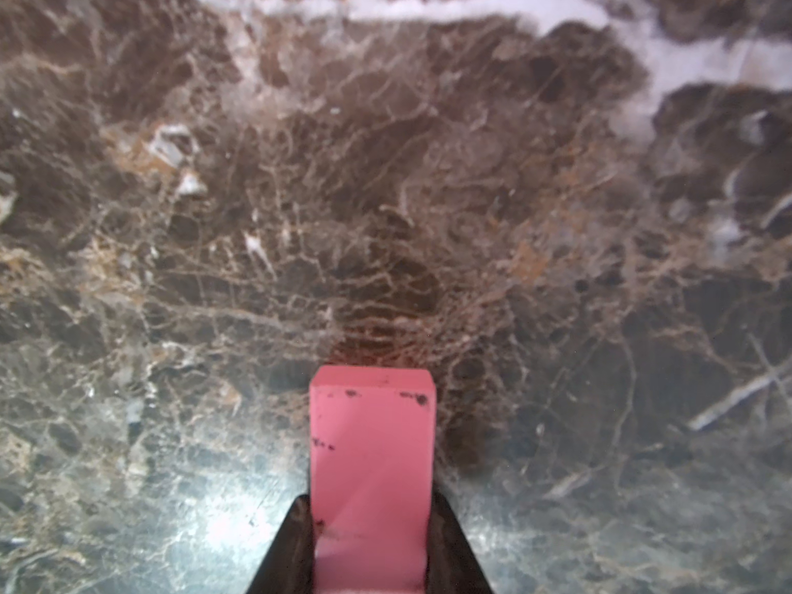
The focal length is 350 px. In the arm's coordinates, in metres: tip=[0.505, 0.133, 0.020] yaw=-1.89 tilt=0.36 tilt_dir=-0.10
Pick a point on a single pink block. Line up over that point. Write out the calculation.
Single pink block: at (371, 449)
Going straight down, the gripper lands at: (366, 510)
Offset right in the image ≈ 0.002 m
Offset up in the image ≈ 0.023 m
Image right, in the arm's axes = (cos(yaw), sin(yaw)) = (cos(-1.89), sin(-1.89)) = (-0.314, -0.949)
Image up, in the arm's axes = (-sin(yaw), cos(yaw)) = (0.949, -0.314)
Move = offset right × image right + offset up × image up = 0.002 × (-0.314, -0.949) + 0.023 × (0.949, -0.314) = (0.021, -0.009) m
New position = tip + move = (0.505, 0.133) + (0.021, -0.009) = (0.526, 0.124) m
Distance to move = √(0.021² + (-0.009)²) = 0.023 m
Already lined up (within 0.02 m)? 0.023 ≥ 0.02, so no
